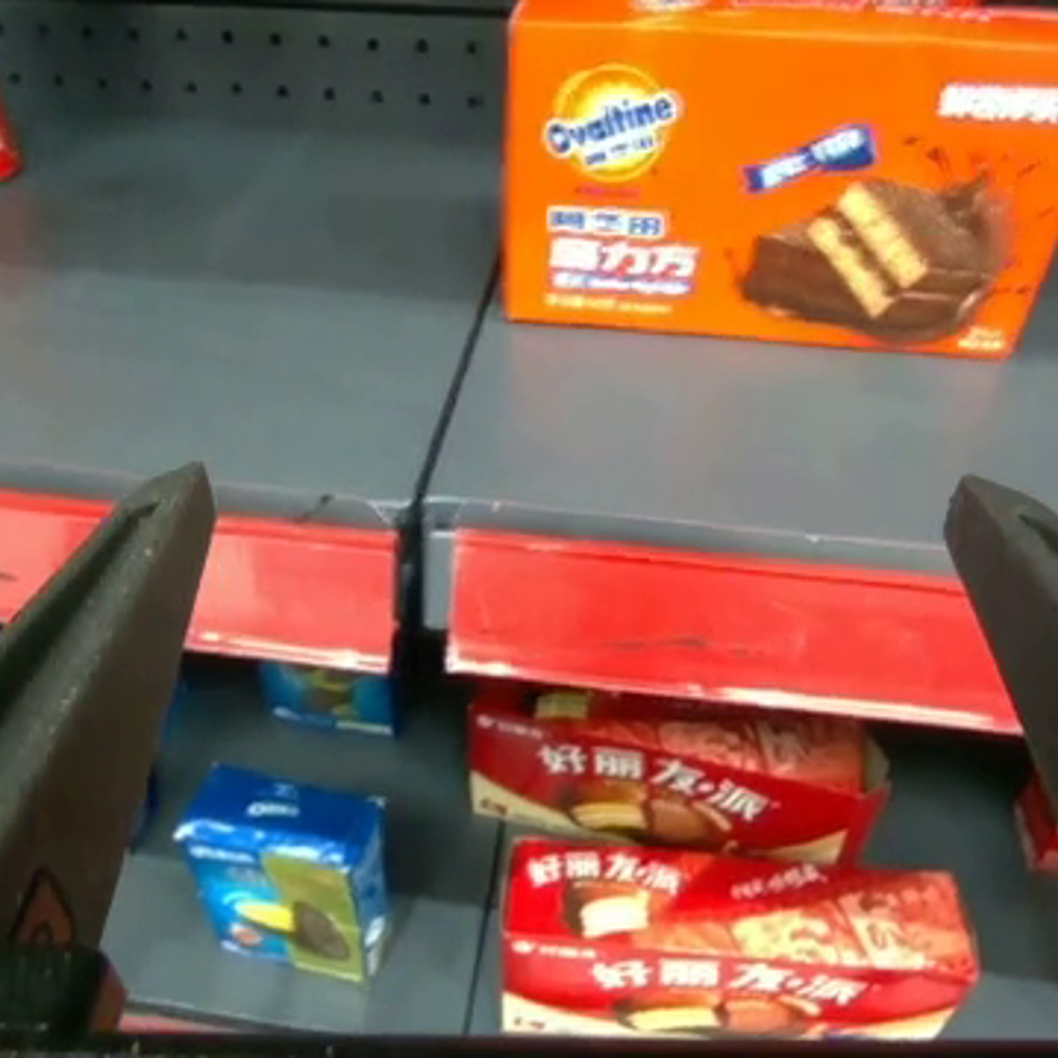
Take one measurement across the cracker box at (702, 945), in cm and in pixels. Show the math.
True size ≈ 22.3 cm
Edges: (505, 933), (977, 964)
Size in the image = √((977 - 505)² + (964 - 933)²) = 473 px
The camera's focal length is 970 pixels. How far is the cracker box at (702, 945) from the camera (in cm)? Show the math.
Depth = focal length × true size / size in the image = 970 × 22.3 / 473 = 45.7 cm
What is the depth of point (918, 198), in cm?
28.4
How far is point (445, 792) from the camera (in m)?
0.622
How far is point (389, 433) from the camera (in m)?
0.286
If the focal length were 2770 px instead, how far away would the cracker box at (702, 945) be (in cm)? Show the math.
Depth = focal length × true size / size in the image = 2770 × 22.3 / 473 = 130.6 cm
